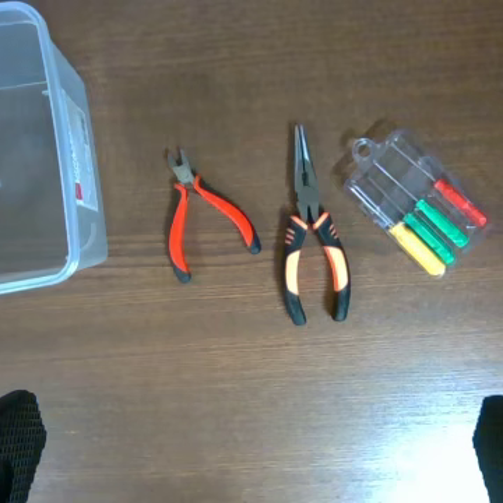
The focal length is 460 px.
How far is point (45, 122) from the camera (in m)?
0.392
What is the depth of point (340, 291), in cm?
38.1
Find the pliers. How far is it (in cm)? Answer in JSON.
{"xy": [313, 215], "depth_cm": 38.3}
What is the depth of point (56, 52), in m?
0.304
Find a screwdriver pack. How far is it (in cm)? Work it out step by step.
Location: (410, 196)
Opposite edges: (356, 141), (467, 252)
Span in pixels = √((467 - 356)² + (252 - 141)²) = 157 px
Physical span ≈ 13.7 cm
Distance from the camera = focal length · physical span / span in pixels = 460 · 13.7 / 157 = 40.1 cm
